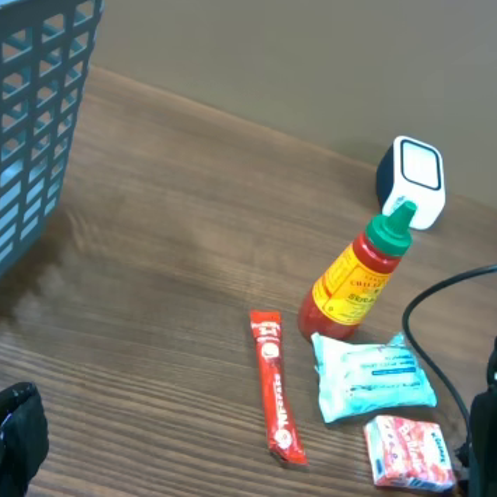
(1) Suppose the orange-and-white packet located at x=284, y=445 leans over sideways onto the white barcode scanner. Which side of the orange-and-white packet located at x=284, y=445 should be propped, left or right, camera's view?
Solution: right
(2) If a gradient fades the image to black at its top edge, which of the red sauce bottle located at x=346, y=289 or the white barcode scanner would be dimmed more?
Solution: the white barcode scanner
(3) If they were matching objects, which would take up fewer pixels in this wrist-camera shot, the red sauce bottle located at x=346, y=289 or the white barcode scanner?
Solution: the white barcode scanner
(4) Suppose the white barcode scanner leans over sideways onto the orange-and-white packet located at x=284, y=445. Which side of the white barcode scanner should be propped, left or right, camera's view?
Solution: left
(5) If the only one of the red sauce bottle located at x=346, y=289 and the white barcode scanner left unmoved is the one nearest the lens, is the red sauce bottle located at x=346, y=289 left unmoved?
Solution: yes
